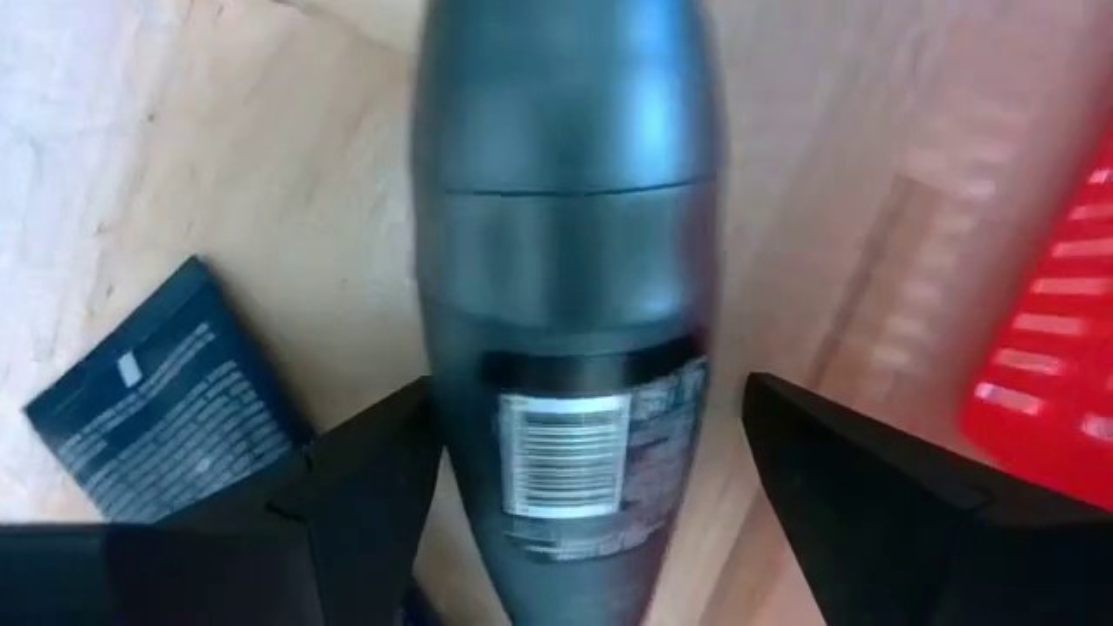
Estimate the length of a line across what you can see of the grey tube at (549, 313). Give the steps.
True size: about 4.7 cm
Edge pixels: (423, 313), (708, 313)
Apparent size = 708 - 423 = 285 px
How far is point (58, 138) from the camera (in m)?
0.102
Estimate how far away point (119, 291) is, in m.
0.105
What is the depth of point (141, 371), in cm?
10.3
